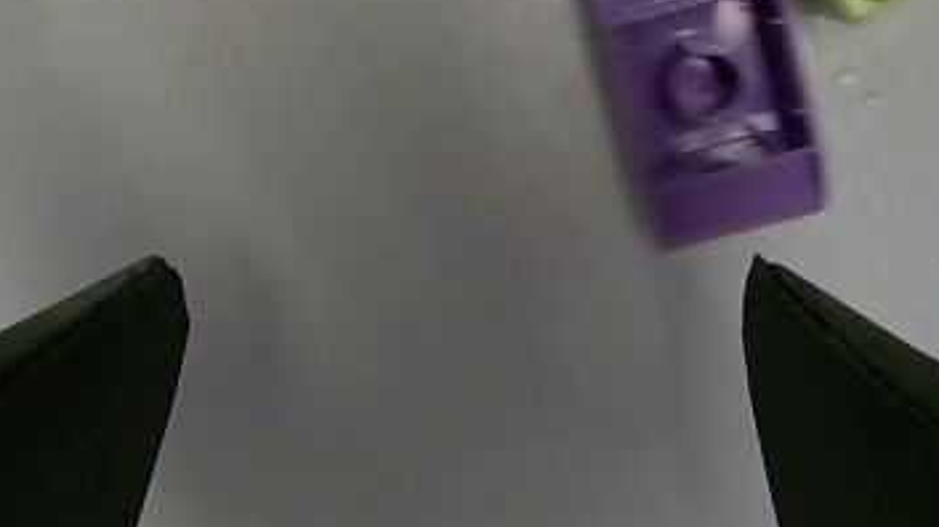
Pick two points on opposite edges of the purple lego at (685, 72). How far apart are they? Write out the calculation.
Actual span ≈ 3.1 cm
Opposite edges: (616, 90), (794, 44)
Span in pixels = √((794 − 616)² + (90 − 44)²) = 184 px
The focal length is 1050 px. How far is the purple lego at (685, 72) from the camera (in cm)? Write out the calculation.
Depth = focal length × actual span / span in pixels = 1050 × 3.1 / 184 = 17.7 cm
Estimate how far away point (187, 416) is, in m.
0.22
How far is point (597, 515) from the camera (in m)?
0.22
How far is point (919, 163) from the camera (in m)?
0.20
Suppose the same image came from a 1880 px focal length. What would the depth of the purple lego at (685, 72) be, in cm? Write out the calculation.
Depth = focal length × actual span / span in pixels = 1880 × 3.1 / 184 = 31.7 cm
